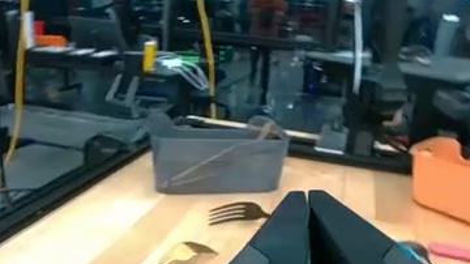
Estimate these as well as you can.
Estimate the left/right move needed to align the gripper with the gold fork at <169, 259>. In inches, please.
left by 4.2
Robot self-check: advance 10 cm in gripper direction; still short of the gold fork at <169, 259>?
yes
